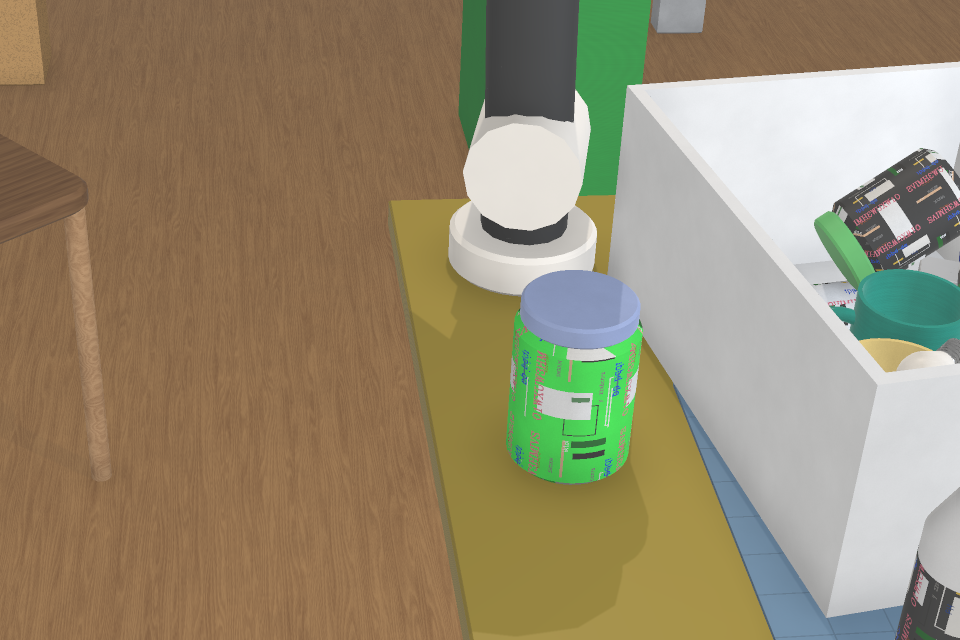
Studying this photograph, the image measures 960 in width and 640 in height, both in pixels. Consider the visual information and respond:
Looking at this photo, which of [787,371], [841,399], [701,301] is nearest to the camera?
[841,399]

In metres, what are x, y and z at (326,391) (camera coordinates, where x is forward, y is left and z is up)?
(2.425, 0.237, -0.110)

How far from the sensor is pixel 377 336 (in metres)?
2.563

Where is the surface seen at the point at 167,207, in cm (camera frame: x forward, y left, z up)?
(289.8, 57.7, 20.8)

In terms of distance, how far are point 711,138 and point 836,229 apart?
0.448 feet

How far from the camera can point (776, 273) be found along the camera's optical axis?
0.958 meters

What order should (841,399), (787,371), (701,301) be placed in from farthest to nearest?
1. (701,301)
2. (787,371)
3. (841,399)

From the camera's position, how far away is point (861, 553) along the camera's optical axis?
0.919 metres

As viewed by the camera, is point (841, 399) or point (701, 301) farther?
point (701, 301)

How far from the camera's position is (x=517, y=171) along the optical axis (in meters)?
1.192

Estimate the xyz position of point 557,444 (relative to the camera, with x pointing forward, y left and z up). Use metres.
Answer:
(1.019, -0.050, -0.081)

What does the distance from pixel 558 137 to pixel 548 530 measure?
1.050ft

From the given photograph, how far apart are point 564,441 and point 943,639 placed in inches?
10.97

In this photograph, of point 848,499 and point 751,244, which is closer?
point 848,499

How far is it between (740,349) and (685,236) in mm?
108

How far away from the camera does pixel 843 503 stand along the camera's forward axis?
904mm

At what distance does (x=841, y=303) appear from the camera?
115.0cm

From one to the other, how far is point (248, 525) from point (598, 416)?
4.021 ft

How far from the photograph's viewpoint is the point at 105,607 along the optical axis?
200.0cm

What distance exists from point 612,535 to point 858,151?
428 mm

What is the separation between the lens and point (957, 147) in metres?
1.275

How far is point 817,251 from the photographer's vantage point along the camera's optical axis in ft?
4.243

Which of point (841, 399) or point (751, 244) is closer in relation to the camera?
point (841, 399)
